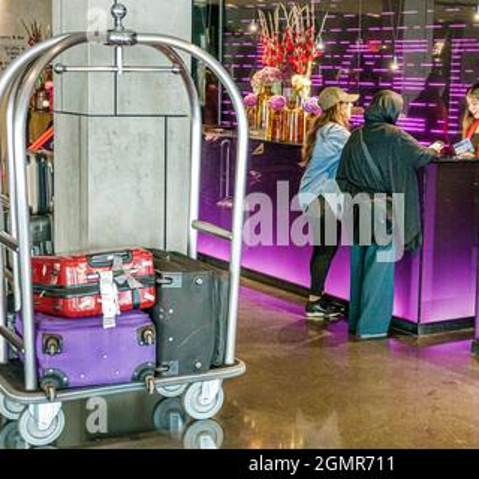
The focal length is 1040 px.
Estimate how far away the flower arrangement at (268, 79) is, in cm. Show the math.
Edge pixels: (250, 79), (282, 79)
True size ~ 25.5 cm
Size in pixels = 282 - 250 = 32 px
Distance = focal length * true size / size in pixels = 1040 * 25.5 / 32 = 828.8 cm
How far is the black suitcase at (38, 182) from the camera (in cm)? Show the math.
Edge pixels: (40, 151), (41, 214)
True size ~ 35.9 cm
Size in pixels = sqrt((41 - 40)**2 + (214 - 151)**2) = 63 px
Distance = focal length * true size / size in pixels = 1040 * 35.9 / 63 = 592.6 cm
